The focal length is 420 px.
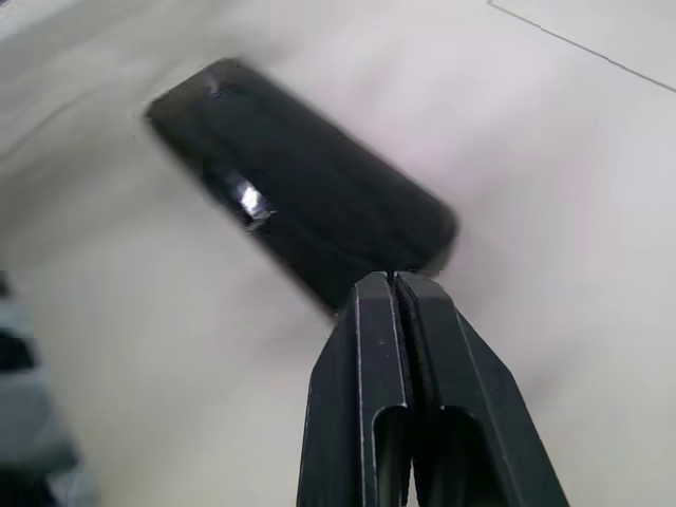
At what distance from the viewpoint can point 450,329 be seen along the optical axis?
6.9 centimetres

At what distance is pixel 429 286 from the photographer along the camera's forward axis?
8.0cm

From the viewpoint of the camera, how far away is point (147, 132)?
0.285m

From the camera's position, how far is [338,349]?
6.8 cm

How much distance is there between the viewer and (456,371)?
62 millimetres

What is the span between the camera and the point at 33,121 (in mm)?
310

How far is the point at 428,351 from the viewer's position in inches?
2.54

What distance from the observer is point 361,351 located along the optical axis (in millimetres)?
64

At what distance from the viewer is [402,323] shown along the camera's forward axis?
0.241ft

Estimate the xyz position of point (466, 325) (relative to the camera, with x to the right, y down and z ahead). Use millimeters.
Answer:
(22, 12, 71)

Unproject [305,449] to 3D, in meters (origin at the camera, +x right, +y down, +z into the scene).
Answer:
(-0.004, 0.027, 0.057)
